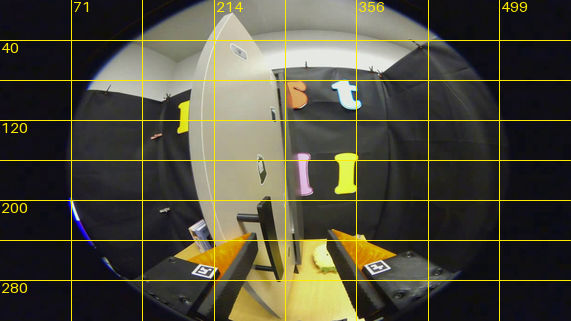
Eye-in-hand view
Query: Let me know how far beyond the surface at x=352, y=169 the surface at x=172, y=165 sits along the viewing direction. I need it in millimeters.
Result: 120
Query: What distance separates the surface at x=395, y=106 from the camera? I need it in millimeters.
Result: 695
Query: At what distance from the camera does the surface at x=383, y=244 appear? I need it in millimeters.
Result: 714
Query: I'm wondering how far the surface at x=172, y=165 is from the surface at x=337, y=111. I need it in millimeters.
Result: 1184
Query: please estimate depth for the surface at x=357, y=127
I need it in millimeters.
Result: 775
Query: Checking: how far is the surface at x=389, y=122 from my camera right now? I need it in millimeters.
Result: 744
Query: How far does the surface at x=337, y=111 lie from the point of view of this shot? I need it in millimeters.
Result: 787
